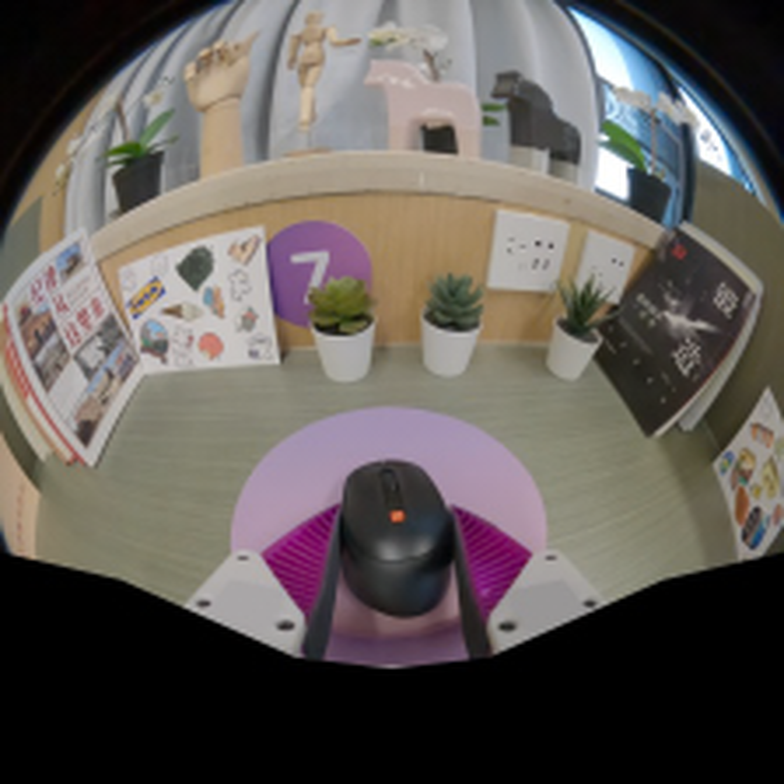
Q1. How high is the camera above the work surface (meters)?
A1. 0.206

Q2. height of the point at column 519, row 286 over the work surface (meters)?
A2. 0.082

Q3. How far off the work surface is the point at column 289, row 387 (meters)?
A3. 0.000

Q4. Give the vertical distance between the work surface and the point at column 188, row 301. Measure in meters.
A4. 0.085

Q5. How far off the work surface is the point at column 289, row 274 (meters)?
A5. 0.095

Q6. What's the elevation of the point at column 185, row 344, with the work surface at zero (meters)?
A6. 0.034

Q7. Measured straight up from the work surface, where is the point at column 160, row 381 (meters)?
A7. 0.000

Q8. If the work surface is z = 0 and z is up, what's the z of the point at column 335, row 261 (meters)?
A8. 0.104

